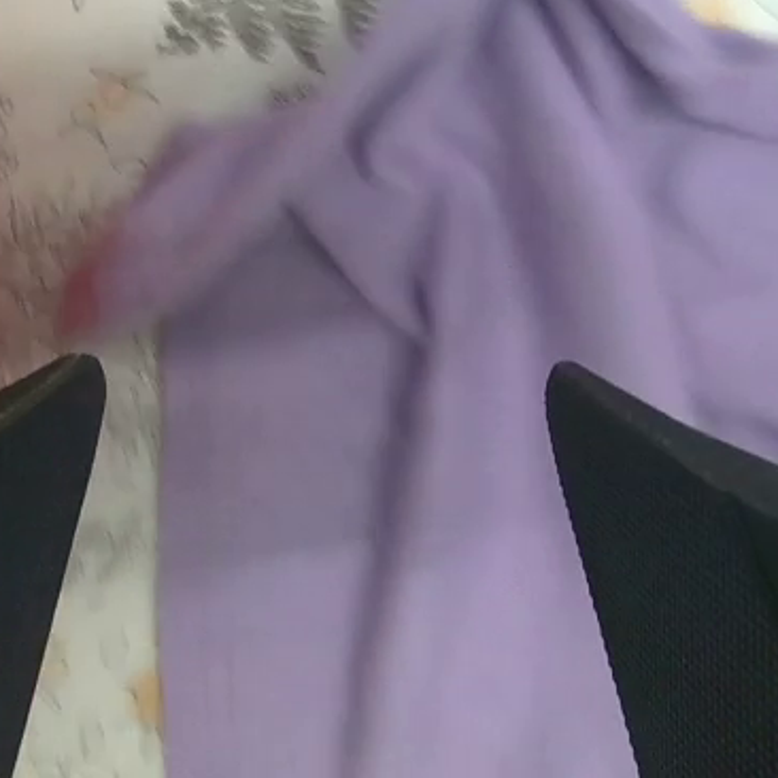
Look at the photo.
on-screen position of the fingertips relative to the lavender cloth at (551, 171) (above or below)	below
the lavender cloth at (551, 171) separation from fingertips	0.096 m
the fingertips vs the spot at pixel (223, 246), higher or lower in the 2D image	lower
